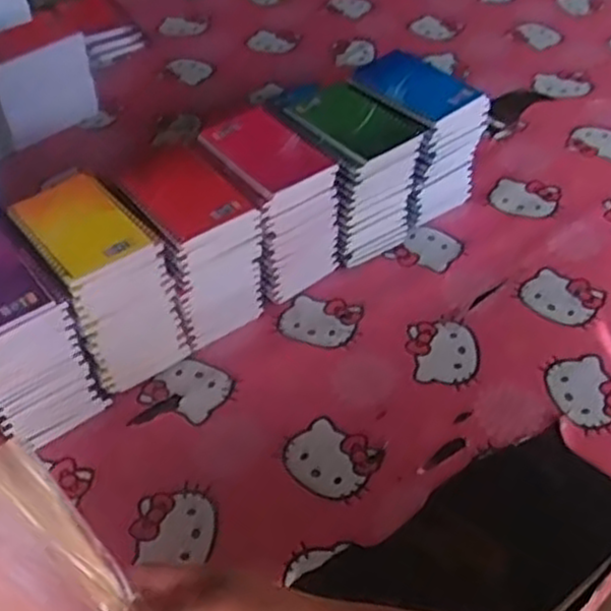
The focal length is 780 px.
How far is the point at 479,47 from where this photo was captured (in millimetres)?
1318

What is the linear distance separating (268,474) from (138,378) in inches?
6.51

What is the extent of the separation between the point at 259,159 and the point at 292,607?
45.0 cm

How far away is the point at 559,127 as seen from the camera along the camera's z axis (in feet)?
3.633

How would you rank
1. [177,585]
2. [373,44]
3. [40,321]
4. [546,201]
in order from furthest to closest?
[373,44] > [546,201] > [40,321] > [177,585]

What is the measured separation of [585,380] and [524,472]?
0.481 feet

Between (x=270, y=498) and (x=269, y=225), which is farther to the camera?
(x=269, y=225)

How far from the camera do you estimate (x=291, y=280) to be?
0.837 metres

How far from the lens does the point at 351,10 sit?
4.355 ft

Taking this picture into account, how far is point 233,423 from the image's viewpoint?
2.413 ft

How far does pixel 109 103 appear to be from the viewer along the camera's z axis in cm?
111.0

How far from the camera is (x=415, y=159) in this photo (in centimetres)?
84.8

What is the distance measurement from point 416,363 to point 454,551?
0.195m

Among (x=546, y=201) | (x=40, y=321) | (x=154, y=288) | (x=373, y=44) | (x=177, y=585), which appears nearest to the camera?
(x=177, y=585)

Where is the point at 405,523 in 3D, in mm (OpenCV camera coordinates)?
(84, 184, 666)

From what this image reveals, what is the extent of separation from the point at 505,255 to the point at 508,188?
0.433 ft

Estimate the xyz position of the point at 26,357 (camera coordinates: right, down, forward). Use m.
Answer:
(-0.235, 0.044, 0.657)

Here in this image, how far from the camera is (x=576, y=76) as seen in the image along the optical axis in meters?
1.201

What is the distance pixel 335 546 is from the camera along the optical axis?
0.652m

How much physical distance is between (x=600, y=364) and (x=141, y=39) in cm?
86.5

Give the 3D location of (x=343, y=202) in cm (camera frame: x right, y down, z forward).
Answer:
(3.9, -10.7, 81.7)

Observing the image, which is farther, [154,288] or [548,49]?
[548,49]

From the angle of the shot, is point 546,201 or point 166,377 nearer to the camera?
point 166,377
